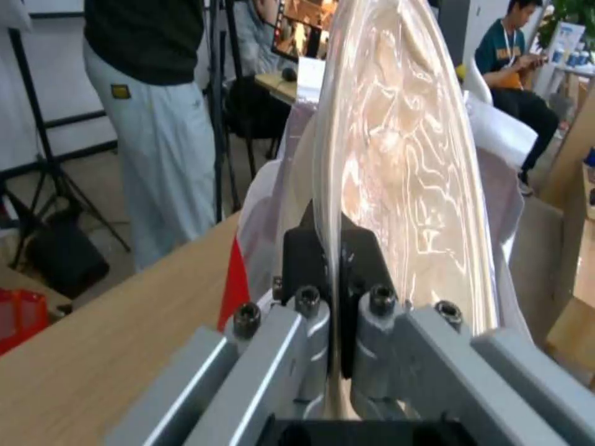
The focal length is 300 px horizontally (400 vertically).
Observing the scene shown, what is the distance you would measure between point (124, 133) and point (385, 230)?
0.980m

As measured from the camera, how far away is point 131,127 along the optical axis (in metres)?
0.912

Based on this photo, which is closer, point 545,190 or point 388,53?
point 388,53

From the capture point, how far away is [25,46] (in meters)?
1.880

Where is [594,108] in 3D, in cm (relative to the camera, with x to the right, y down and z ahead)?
(238.4, -69.7, 239.3)

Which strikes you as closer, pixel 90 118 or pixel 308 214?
pixel 308 214

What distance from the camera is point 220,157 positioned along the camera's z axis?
113.1cm

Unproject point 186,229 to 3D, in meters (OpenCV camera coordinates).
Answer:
(-0.392, 0.014, 1.080)

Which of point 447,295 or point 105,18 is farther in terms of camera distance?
point 105,18

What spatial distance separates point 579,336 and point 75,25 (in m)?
3.221

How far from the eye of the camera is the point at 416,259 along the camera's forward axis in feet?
0.586

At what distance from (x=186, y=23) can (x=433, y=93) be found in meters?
0.882

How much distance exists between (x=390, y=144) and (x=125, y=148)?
101.4 cm

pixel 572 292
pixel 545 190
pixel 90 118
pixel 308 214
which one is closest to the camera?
pixel 308 214

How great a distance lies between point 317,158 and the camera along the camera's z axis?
12.3 cm

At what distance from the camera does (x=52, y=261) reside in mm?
1503

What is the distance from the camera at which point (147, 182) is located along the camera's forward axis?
1015 mm

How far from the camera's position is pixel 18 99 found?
2.023 meters

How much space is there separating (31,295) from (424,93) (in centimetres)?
125.8

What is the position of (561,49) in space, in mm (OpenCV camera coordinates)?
(3105, -1535, 3491)

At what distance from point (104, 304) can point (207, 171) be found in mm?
573

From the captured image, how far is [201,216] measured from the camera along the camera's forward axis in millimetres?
1086

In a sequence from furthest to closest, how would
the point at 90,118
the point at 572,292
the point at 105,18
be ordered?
the point at 90,118, the point at 572,292, the point at 105,18
